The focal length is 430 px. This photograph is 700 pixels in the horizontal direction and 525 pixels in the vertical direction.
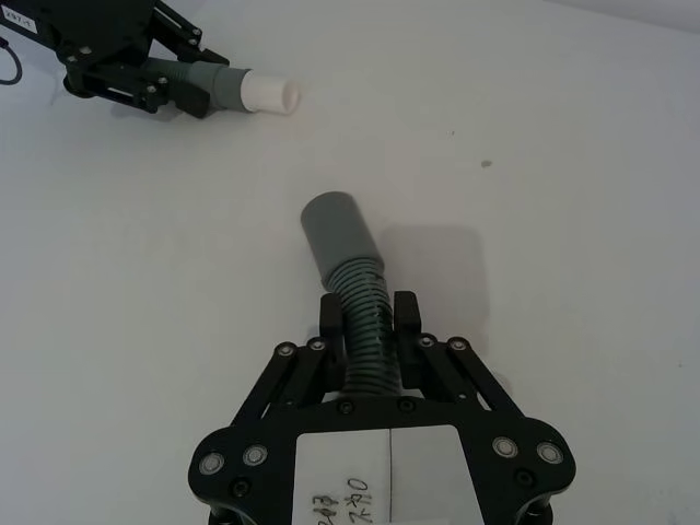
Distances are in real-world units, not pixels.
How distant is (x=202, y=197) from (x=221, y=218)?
0.02 m

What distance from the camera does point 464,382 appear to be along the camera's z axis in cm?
13.6

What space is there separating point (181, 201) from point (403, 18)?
0.19 meters

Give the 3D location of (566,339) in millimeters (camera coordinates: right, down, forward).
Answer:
(87, 31, 170)

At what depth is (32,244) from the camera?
257mm

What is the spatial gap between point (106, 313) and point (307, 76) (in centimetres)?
18.6

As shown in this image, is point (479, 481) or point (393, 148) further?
point (393, 148)

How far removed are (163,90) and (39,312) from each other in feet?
0.48

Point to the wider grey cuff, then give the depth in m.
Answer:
(338, 232), 0.189 m

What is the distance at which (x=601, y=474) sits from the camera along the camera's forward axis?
0.486ft

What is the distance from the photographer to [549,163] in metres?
0.21

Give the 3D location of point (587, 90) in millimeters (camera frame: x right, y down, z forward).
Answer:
(128, -92, 227)

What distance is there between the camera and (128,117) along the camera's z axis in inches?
11.43

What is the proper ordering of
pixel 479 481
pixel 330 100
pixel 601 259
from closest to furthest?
1. pixel 479 481
2. pixel 601 259
3. pixel 330 100

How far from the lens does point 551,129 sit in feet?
0.72

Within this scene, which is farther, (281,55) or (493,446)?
(281,55)

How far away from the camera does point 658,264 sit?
176mm

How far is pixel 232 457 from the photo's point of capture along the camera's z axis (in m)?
0.11
